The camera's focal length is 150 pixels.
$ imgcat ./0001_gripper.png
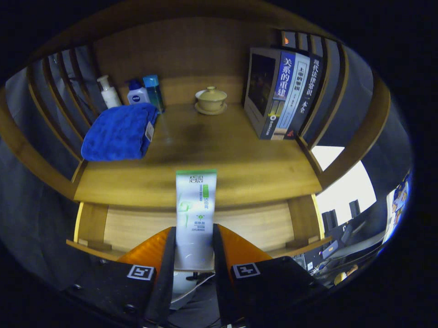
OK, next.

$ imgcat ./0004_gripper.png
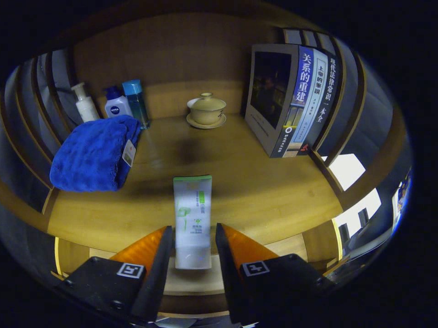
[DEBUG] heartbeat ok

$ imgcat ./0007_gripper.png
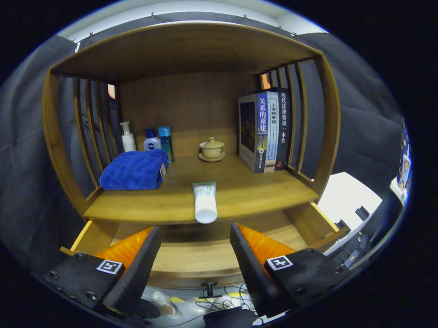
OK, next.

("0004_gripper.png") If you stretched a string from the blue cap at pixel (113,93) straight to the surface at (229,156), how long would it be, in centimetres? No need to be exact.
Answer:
32 centimeters
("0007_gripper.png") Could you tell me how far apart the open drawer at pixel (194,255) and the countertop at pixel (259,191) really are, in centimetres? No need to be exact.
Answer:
23 centimeters
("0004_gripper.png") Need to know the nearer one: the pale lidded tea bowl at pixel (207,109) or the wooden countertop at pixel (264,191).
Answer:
the wooden countertop
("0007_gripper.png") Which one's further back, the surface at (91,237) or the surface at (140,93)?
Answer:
the surface at (140,93)
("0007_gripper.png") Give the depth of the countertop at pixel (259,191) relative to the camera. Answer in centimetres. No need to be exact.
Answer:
34 centimeters
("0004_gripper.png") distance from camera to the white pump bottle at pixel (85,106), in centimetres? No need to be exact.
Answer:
24 centimeters
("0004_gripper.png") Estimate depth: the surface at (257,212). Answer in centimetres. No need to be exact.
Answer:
19 centimeters
